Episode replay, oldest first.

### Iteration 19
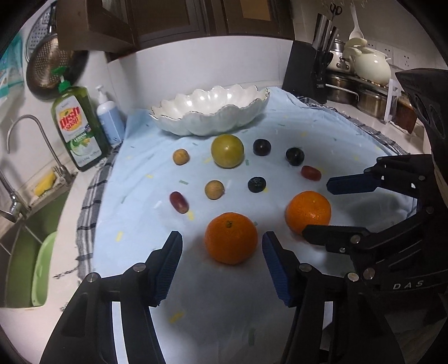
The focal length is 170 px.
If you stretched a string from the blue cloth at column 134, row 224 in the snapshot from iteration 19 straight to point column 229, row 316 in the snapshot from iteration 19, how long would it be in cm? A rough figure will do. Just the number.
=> 16

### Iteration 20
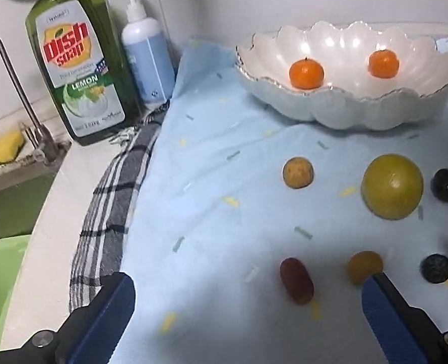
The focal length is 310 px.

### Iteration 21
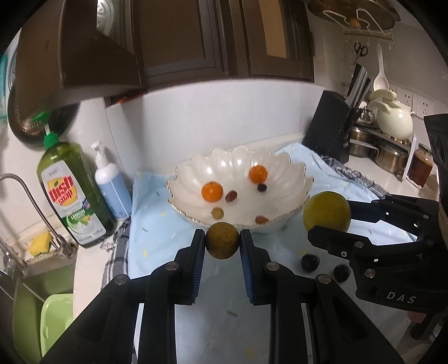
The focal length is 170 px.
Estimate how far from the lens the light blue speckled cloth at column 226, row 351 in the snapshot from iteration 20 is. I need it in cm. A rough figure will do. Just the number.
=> 16
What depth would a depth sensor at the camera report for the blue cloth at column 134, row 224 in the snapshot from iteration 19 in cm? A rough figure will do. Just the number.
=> 20
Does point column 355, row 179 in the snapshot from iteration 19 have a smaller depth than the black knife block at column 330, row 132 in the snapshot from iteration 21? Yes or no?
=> yes
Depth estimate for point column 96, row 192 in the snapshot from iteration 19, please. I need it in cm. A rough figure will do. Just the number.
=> 27
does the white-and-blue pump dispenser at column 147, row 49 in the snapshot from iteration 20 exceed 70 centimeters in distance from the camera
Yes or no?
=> no
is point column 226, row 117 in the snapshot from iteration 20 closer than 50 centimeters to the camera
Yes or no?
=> yes
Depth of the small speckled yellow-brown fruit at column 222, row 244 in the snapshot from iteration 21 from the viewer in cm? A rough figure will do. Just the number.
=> 11
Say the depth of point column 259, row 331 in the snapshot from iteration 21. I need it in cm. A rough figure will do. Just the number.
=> 15
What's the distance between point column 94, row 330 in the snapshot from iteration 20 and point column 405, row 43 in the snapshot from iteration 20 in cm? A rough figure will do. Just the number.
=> 48
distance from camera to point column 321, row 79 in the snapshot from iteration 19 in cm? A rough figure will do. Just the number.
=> 43
